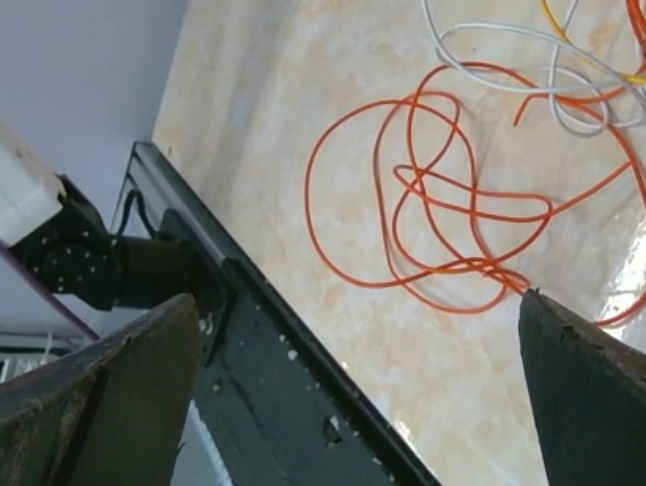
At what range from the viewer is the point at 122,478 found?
0.105 meters

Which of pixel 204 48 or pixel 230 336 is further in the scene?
pixel 204 48

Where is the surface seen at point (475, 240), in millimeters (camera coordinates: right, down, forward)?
(72, -1, 286)

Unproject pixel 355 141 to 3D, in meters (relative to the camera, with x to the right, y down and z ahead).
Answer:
(0.021, -0.063, 0.383)

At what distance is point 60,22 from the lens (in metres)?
0.722

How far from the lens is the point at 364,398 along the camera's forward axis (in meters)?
0.344

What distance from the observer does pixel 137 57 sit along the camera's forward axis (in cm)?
77.3

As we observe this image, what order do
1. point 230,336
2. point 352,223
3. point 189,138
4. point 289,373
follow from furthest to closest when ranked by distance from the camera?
point 189,138 → point 230,336 → point 289,373 → point 352,223

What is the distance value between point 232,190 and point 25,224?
0.521 ft

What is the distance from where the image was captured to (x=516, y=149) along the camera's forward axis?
0.889ft

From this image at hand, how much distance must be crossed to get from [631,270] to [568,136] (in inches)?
2.50

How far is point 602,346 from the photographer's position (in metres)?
0.105

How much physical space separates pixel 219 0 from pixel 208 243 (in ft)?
0.852

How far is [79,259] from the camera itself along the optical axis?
1.615 feet

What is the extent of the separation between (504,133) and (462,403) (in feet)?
0.410

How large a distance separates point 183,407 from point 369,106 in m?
0.271

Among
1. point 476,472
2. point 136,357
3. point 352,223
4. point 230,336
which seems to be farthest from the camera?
point 230,336

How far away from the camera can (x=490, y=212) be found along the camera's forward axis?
0.915ft

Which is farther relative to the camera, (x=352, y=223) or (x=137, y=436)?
(x=352, y=223)

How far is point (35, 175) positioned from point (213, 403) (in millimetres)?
215

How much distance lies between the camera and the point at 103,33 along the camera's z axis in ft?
2.444

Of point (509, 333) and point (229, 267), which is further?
point (229, 267)

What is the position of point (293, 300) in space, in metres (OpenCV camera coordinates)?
(-0.019, 0.039, 0.422)
